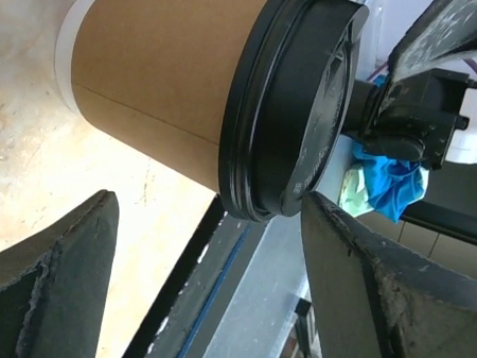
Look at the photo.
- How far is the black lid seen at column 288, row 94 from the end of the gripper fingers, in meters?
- About 0.044 m
